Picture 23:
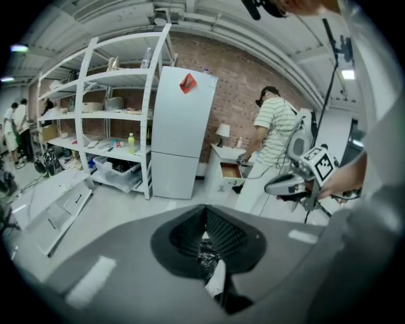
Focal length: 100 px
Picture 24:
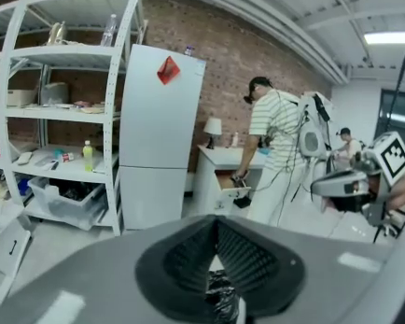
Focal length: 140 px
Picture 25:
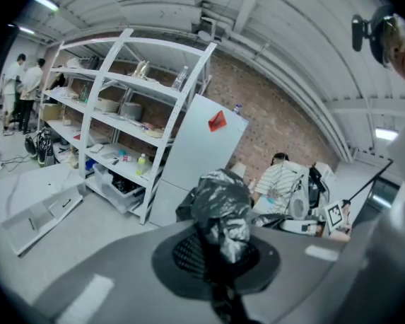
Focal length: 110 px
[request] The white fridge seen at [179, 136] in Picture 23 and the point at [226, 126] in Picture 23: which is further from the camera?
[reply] The point at [226, 126] in Picture 23
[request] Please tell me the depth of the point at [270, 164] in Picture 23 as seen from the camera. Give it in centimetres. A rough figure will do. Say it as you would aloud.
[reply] Sixty-nine centimetres
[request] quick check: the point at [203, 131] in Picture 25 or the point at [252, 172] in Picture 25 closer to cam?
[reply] The point at [203, 131] in Picture 25
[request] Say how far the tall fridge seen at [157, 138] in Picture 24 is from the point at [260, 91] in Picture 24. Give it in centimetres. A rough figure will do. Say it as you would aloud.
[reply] Ninety-two centimetres
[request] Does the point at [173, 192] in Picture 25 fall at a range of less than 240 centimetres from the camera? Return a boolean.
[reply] True
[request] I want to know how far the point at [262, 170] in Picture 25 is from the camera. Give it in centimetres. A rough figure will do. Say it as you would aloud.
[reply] One hundred seventy-three centimetres
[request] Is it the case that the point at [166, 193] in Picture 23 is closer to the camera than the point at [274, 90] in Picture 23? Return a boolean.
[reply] False
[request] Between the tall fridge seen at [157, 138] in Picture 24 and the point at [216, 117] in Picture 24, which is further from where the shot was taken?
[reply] The point at [216, 117] in Picture 24
